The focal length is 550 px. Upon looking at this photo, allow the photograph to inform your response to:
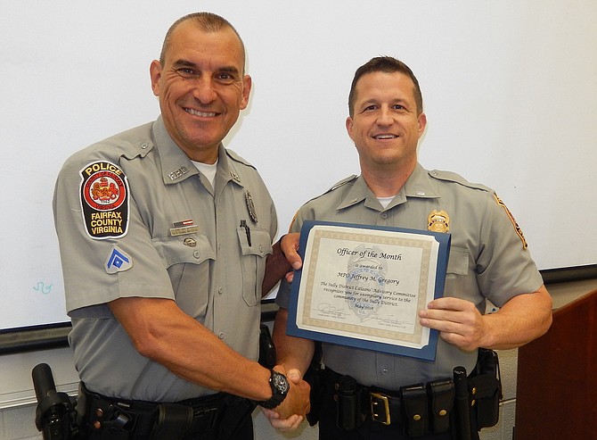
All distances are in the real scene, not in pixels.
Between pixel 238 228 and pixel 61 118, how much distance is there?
603mm

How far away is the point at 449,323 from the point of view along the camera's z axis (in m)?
1.37

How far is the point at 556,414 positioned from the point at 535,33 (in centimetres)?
149

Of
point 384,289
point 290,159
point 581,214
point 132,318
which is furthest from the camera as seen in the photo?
point 581,214

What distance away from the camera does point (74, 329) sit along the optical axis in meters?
1.40

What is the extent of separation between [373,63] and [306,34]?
361 millimetres

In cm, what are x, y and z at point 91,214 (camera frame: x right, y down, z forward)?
(-46, -1, 122)

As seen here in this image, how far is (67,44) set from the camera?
1.55m

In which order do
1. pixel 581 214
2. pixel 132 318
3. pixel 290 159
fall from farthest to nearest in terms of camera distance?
pixel 581 214
pixel 290 159
pixel 132 318

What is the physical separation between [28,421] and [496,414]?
4.67 ft

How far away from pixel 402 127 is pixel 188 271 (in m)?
0.71

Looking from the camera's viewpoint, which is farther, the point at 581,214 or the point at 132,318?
the point at 581,214

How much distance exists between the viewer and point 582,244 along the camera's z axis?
246 cm

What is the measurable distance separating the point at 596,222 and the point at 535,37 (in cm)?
88

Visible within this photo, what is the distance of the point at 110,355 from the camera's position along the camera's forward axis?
134 cm

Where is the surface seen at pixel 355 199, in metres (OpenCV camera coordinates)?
(0.17, -0.06, 1.66)

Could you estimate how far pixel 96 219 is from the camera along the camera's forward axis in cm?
123

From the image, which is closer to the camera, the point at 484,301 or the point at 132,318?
the point at 132,318

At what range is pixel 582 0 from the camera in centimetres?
234

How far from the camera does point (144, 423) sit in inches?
51.8

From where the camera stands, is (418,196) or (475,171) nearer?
(418,196)

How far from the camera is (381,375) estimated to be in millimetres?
1540

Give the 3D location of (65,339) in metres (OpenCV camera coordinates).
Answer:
(-0.68, 0.35, 1.62)
